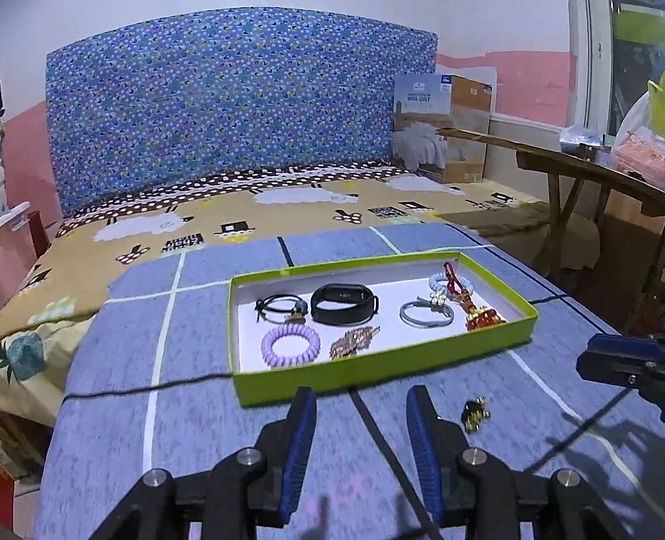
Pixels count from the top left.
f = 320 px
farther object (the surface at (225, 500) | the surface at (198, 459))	the surface at (198, 459)
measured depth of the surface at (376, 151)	1620 mm
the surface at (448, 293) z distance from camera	345 mm
